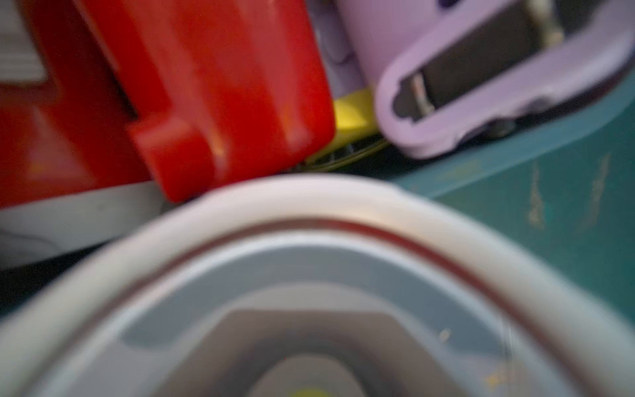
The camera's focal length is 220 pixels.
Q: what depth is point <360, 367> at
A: approx. 0.07 meters
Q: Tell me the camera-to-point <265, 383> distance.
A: approx. 0.07 meters
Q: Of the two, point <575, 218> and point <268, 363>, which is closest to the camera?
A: point <268, 363>
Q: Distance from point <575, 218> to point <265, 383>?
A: approx. 0.19 meters
